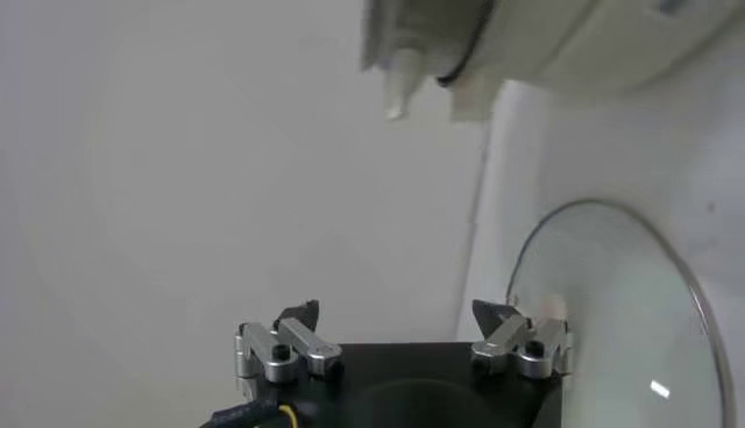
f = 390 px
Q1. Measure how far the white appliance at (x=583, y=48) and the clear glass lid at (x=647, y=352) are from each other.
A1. 0.207 m

